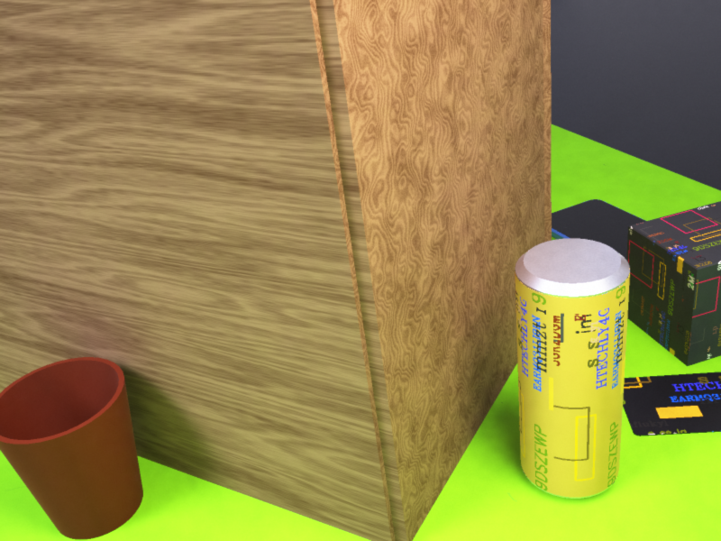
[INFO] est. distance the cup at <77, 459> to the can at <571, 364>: 25.4 centimeters
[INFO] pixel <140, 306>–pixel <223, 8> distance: 17.9 centimeters
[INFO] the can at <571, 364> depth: 35.5 centimeters
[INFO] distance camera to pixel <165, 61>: 30.4 centimeters
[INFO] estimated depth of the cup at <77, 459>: 38.6 centimeters
